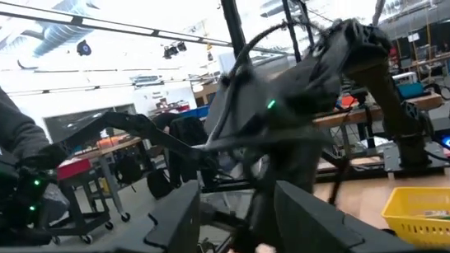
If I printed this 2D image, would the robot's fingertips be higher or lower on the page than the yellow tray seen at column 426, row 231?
higher
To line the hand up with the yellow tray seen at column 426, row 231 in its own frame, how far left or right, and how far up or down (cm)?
29.6 centimeters to the right, then 19.7 centimeters down
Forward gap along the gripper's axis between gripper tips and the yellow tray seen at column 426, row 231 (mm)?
223 millimeters
